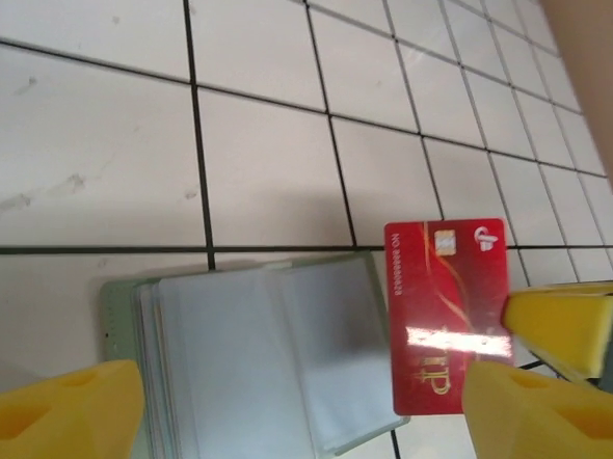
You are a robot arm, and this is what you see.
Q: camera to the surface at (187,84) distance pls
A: roughly 235 millimetres
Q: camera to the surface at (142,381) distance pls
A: roughly 166 millimetres
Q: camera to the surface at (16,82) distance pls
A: roughly 183 millimetres
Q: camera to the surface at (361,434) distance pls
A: roughly 220 millimetres
